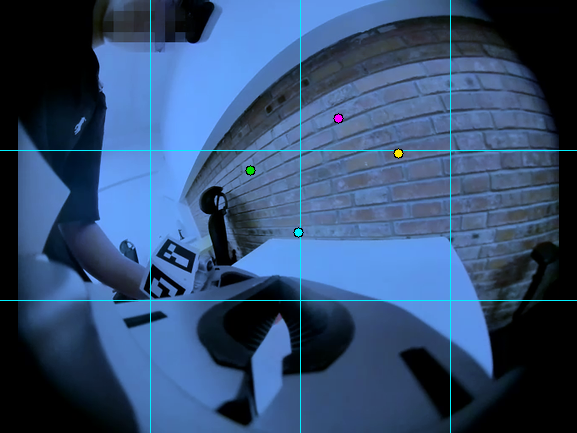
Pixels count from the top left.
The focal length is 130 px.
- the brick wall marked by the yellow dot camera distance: 0.272 m
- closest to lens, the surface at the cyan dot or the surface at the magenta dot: The surface at the magenta dot
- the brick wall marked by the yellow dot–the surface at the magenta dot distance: 0.207 m
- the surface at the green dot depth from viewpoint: 0.642 m
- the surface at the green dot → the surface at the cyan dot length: 0.407 m
